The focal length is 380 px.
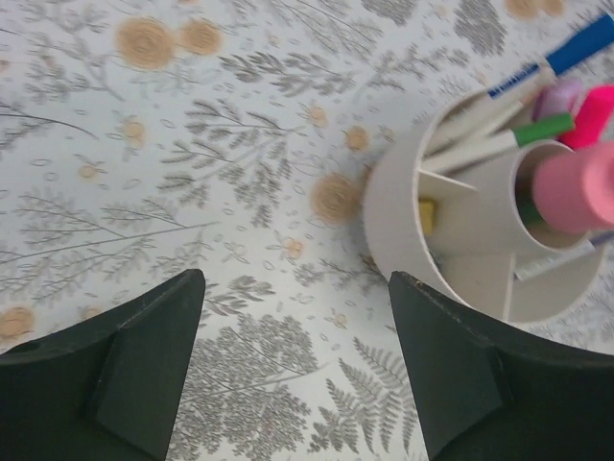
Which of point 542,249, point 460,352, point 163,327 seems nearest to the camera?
point 460,352

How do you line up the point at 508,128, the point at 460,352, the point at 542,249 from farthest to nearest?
the point at 508,128 → the point at 542,249 → the point at 460,352

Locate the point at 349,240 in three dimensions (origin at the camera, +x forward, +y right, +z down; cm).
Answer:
(30.0, 4.0, 0.5)

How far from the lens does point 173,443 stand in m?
0.253

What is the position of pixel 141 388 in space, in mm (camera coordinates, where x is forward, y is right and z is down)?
(94, -40, 39)

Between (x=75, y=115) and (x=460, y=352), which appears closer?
(x=460, y=352)

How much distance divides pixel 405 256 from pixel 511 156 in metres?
0.080

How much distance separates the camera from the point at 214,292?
269 mm

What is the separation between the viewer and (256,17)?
0.296 m

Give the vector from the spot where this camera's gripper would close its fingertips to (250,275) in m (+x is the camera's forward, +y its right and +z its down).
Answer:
(0.128, -0.034, 0.012)

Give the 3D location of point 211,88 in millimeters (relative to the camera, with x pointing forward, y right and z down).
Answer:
(282, -66, -109)

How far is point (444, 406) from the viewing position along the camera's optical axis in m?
0.096

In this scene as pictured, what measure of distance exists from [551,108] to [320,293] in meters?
0.195

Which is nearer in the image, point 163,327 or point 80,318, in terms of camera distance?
point 163,327

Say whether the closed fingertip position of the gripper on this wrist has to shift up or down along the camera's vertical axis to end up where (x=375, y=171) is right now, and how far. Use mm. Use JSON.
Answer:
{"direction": "up", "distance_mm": 61}

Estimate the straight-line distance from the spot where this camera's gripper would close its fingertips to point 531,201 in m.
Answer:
0.135

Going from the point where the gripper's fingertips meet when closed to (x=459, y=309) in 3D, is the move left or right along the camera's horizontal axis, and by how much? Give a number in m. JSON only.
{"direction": "right", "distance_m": 0.045}

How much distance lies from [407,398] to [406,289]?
0.210 metres

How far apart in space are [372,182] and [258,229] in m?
0.090

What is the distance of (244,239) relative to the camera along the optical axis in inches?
10.95

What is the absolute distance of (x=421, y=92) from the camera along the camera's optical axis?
330 millimetres

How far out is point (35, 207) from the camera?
0.803 ft

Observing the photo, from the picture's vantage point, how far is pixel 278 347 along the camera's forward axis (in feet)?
0.910

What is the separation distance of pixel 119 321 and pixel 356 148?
0.252 m

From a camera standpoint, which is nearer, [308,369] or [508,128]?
[508,128]

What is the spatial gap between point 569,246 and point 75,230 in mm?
301

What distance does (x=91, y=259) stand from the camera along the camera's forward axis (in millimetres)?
250
